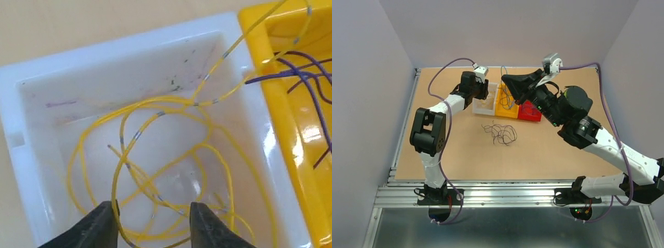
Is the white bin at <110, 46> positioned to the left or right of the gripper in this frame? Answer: left
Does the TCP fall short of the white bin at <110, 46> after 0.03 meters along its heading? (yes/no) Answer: Yes.
